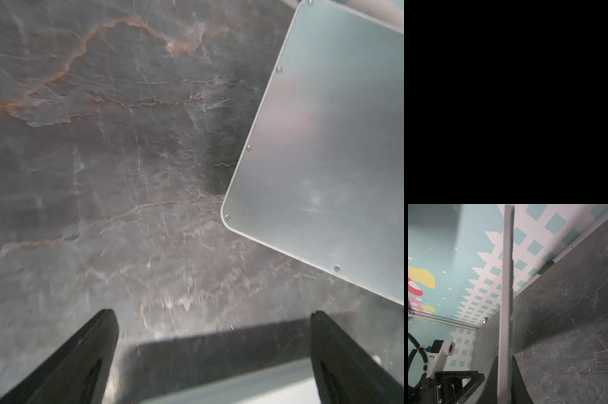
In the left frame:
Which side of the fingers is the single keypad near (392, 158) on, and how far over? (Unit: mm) 122 mm right, more or less.
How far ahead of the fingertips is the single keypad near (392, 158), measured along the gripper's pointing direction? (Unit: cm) Something like 8.3 cm.
